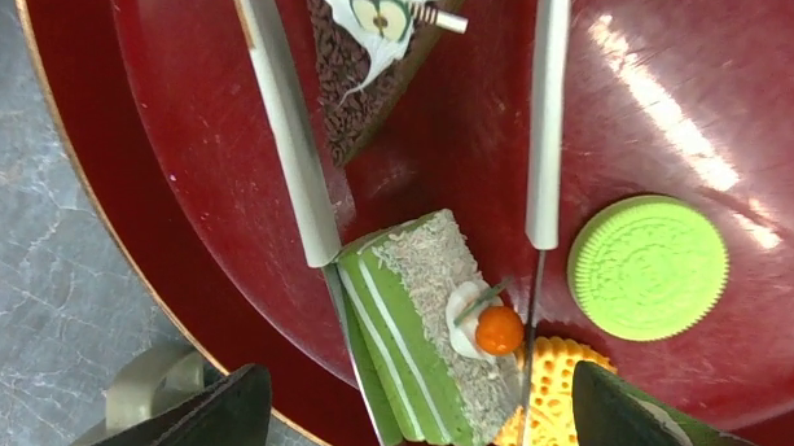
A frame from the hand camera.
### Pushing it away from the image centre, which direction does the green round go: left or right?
right

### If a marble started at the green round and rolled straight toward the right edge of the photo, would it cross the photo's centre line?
no

